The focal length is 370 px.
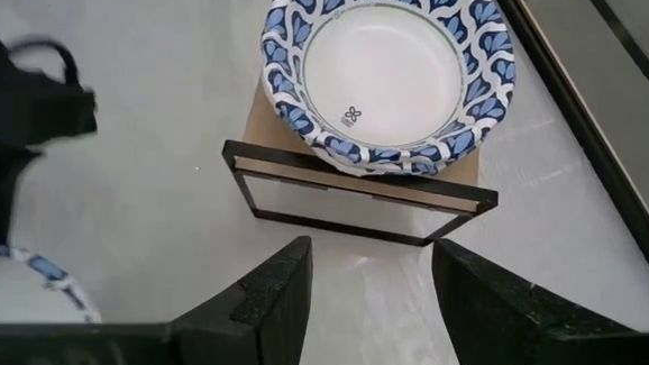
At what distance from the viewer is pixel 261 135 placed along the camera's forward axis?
0.956 ft

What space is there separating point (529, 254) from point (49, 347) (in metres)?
0.503

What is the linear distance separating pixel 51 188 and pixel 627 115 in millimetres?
1835

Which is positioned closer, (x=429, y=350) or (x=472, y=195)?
(x=472, y=195)

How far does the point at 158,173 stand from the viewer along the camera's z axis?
47.0cm

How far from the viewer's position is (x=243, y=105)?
1.672 ft

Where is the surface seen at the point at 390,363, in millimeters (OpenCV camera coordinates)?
(73, 202, 397)

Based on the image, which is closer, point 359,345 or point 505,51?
point 505,51

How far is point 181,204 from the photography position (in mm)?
457

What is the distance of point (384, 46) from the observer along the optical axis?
307 millimetres

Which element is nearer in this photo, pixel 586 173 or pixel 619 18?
pixel 586 173

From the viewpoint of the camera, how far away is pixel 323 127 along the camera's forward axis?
0.831ft

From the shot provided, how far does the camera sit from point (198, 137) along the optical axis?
0.490m

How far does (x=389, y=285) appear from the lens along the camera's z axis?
1.401ft

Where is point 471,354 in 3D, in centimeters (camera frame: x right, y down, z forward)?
(3.3, 3.8, 7.9)

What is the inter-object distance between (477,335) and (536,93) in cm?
56.3

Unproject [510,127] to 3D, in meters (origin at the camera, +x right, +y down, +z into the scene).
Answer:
(0.266, -0.079, 0.510)

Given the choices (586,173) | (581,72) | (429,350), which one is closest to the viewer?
(429,350)

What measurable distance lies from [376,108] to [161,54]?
386 mm

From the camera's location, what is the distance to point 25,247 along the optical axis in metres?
0.431

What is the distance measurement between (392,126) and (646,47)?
187.6 cm

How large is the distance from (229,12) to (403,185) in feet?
1.467

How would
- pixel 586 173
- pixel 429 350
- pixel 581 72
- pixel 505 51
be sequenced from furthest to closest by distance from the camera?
1. pixel 581 72
2. pixel 586 173
3. pixel 429 350
4. pixel 505 51
